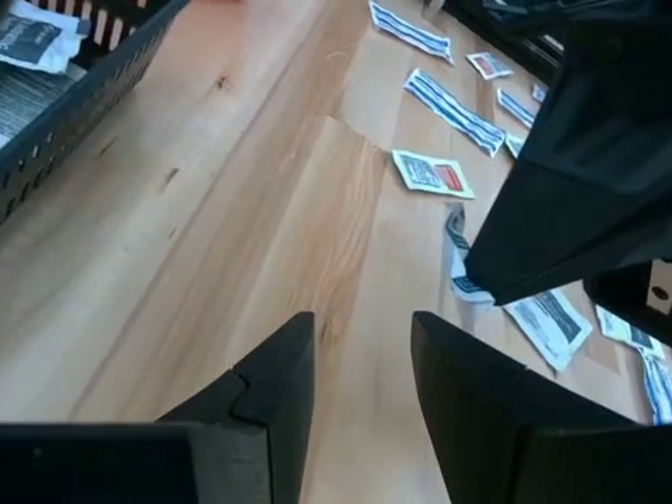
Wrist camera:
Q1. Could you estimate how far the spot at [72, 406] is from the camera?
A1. 0.127 metres

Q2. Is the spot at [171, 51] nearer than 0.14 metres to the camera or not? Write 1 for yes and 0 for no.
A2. 0

